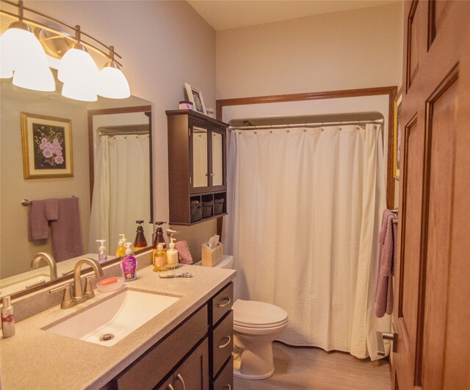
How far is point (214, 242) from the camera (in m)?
2.37
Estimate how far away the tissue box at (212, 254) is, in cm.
228.9
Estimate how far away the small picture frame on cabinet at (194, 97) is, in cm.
234.5
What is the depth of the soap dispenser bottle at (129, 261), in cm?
160.3
